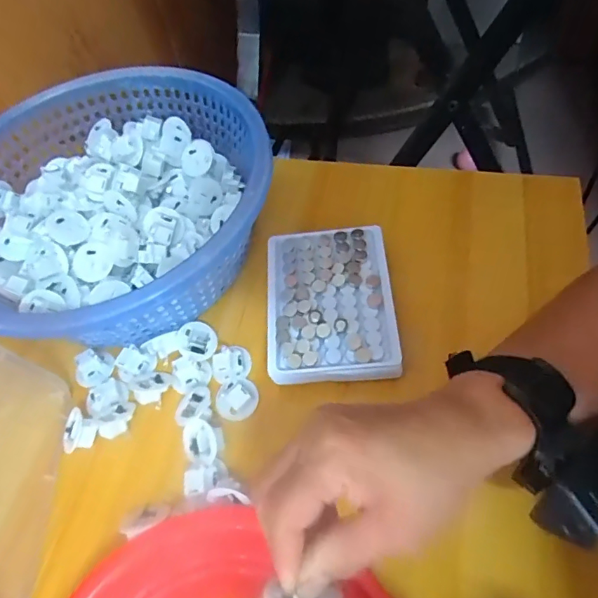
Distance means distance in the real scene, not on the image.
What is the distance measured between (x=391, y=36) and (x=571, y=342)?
97.2 centimetres

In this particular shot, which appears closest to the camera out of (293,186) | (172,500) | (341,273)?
(172,500)

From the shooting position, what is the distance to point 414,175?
473 mm

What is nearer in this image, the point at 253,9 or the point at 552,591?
the point at 552,591

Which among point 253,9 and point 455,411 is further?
point 253,9

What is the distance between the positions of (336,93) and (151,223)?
3.123 ft

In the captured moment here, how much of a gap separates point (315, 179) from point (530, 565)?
0.35 metres

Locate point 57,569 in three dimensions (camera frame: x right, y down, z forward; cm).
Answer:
(-16.1, 18.0, 32.4)

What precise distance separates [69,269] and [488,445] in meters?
0.33

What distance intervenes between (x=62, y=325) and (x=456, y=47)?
104.1 cm

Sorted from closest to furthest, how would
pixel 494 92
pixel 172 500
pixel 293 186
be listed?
pixel 172 500
pixel 293 186
pixel 494 92

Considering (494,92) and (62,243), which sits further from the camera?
(494,92)

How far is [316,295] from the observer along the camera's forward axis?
38.6 centimetres

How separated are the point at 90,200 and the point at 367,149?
1.00m

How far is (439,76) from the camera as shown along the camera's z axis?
3.774ft

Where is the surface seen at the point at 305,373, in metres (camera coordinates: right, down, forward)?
(0.005, 0.055, 0.353)

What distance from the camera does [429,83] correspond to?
1177 millimetres

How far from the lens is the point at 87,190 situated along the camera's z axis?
419mm

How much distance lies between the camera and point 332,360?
1.172 feet

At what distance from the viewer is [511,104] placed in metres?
1.11

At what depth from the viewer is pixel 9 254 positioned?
41.2 centimetres

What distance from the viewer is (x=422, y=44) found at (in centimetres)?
106.1

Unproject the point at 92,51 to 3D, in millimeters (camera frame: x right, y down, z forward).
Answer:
(-280, -335, 643)
